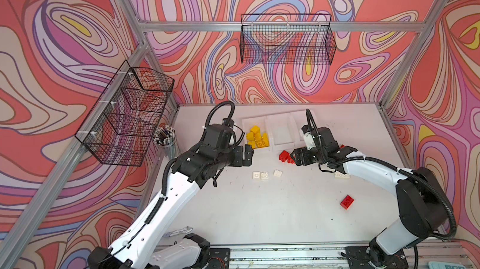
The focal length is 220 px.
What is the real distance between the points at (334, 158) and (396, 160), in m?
0.540
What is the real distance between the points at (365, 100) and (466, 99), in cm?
56.5
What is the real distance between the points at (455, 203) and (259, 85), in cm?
98.0
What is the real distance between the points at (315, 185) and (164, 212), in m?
0.640
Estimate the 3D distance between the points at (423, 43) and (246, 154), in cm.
93.4
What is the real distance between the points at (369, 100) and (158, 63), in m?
1.169
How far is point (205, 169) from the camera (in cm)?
49.8
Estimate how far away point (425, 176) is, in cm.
47.7
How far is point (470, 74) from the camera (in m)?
0.735
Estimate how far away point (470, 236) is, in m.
0.735
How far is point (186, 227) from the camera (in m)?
0.812
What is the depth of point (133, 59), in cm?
88.2
